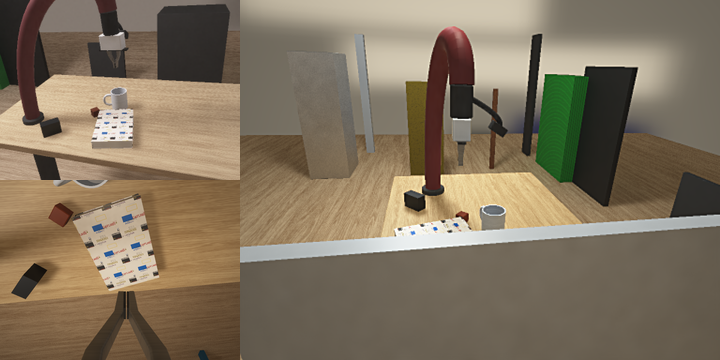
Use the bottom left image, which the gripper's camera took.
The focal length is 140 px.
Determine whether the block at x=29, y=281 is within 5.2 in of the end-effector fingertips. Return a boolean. false
